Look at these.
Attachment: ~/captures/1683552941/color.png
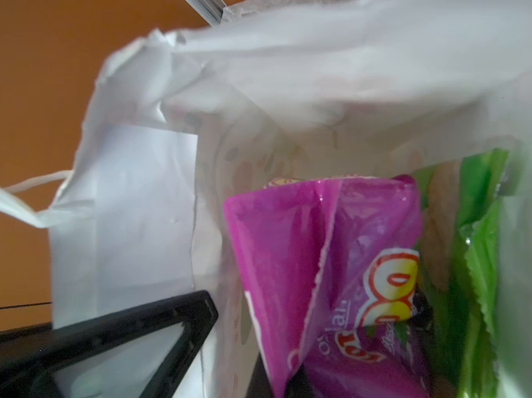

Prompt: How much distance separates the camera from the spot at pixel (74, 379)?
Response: around 0.091m

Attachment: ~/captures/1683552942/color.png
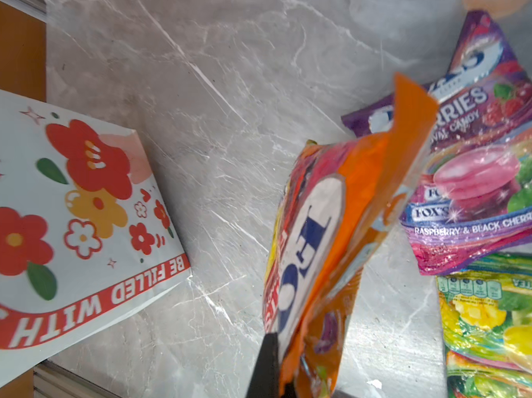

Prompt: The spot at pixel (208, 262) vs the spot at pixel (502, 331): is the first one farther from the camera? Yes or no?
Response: yes

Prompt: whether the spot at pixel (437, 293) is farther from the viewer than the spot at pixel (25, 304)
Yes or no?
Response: yes

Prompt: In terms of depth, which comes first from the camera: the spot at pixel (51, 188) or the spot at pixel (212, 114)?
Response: the spot at pixel (51, 188)

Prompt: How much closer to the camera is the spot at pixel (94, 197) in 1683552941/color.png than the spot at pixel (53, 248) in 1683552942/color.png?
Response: 0.117m

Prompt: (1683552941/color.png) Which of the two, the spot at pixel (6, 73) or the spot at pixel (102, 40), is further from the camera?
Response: the spot at pixel (102, 40)

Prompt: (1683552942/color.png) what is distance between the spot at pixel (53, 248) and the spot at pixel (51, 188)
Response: around 0.050m

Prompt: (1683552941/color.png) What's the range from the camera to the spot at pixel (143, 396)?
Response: around 0.104m

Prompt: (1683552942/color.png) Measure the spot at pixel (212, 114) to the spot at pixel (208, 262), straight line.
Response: around 0.184m

